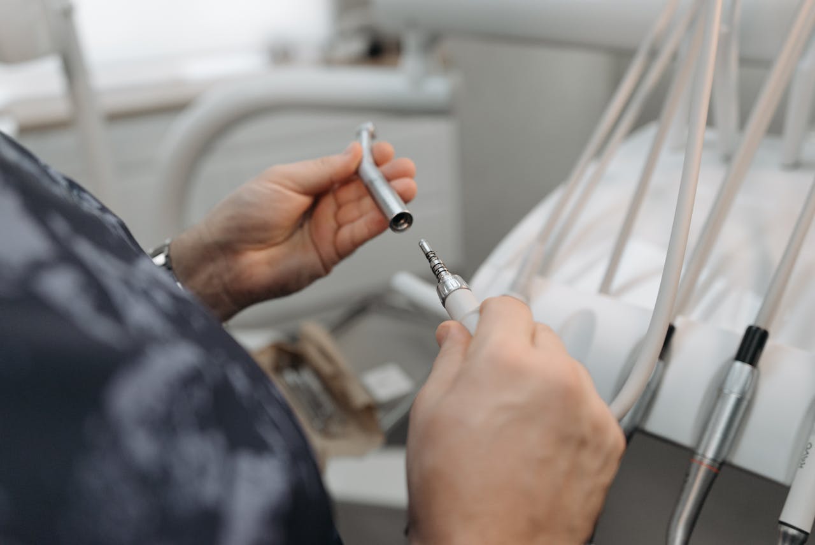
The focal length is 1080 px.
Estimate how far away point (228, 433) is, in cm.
63.4
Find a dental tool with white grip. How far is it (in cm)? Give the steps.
Pixel: (453, 291)
Edges: (421, 239), (474, 334)
Size in pixels = √((474 − 421)² + (334 − 239)²) = 109 px
True size ≈ 7.1 cm
Distance from the camera = focal length × true size ÷ size in pixels = 1080 × 7.1 ÷ 109 = 70.3 cm
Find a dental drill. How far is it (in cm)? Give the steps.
Pixel: (381, 183)
Edges: (357, 129), (401, 231)
Size in pixels = √((401 − 357)² + (231 − 129)²) = 111 px
True size ≈ 8.7 cm
Distance from the camera = focal length × true size ÷ size in pixels = 1080 × 8.7 ÷ 111 = 84.6 cm
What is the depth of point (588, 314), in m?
0.78
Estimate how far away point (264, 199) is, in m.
0.91
